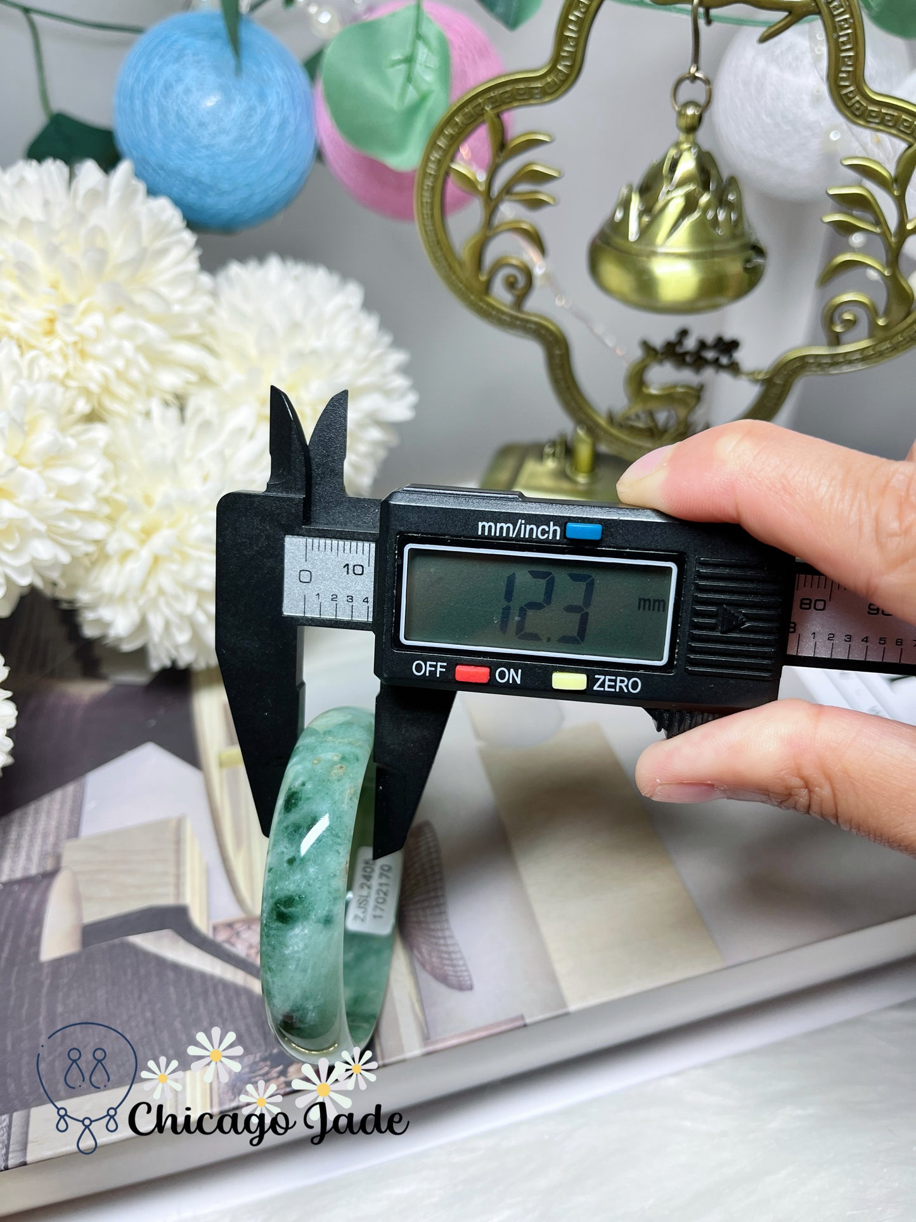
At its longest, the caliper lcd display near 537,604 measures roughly 5cm.
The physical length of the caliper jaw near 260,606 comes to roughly 8cm.
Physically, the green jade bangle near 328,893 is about 6cm in length.
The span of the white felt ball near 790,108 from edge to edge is 5cm.
